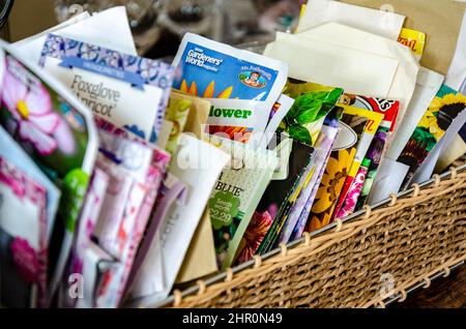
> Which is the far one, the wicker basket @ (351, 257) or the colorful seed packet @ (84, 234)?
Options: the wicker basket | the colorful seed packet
the wicker basket
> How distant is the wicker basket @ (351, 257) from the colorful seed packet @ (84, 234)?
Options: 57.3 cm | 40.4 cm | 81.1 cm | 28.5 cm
28.5 cm
